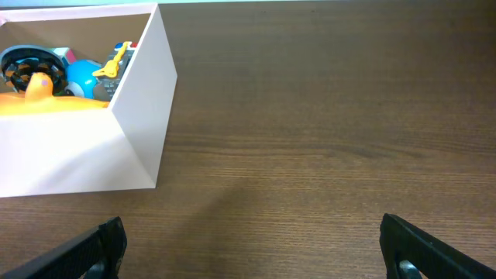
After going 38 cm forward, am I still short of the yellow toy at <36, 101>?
Nope

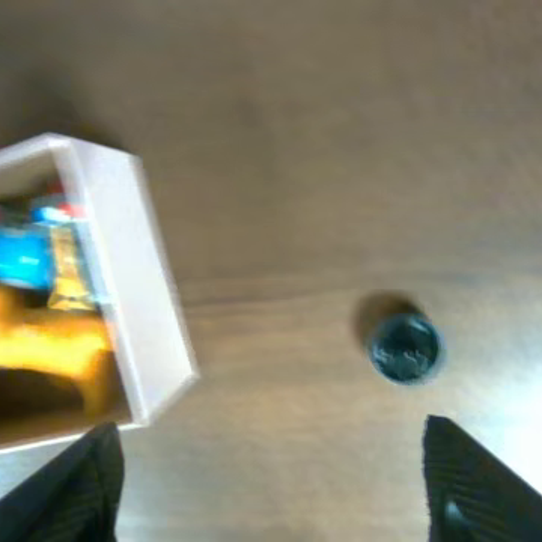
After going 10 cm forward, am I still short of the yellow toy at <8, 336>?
Yep

